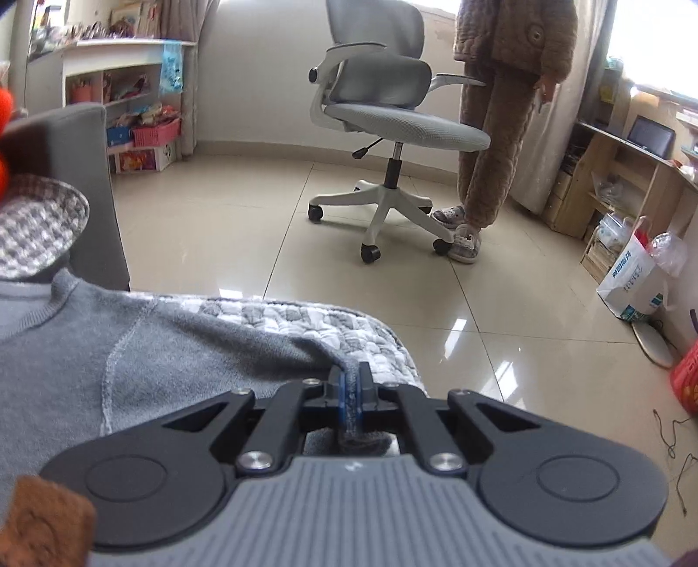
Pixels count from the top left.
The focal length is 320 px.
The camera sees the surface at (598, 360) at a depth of 84.8 cm.
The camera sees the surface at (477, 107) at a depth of 98.7 cm.
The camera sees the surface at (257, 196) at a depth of 138.2 cm.
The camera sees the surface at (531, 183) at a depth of 167.4 cm.
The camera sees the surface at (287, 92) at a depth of 159.9 cm.
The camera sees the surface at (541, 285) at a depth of 116.2 cm.
